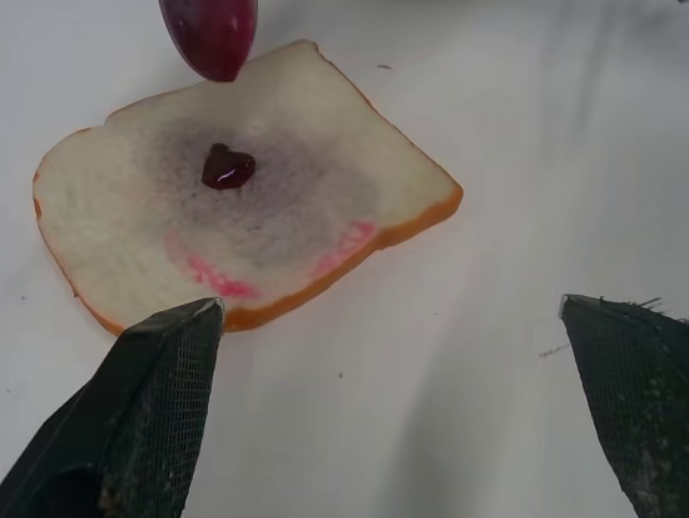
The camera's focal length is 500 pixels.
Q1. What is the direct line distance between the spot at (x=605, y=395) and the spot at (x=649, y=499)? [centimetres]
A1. 1.8 centimetres

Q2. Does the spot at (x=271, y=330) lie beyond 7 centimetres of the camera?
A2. Yes

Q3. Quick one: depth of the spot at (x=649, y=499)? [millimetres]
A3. 71 millimetres

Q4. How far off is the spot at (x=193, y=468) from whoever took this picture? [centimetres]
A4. 8.4 centimetres

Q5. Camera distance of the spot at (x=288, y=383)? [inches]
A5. 5.9 inches

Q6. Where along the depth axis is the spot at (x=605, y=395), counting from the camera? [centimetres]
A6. 8.5 centimetres

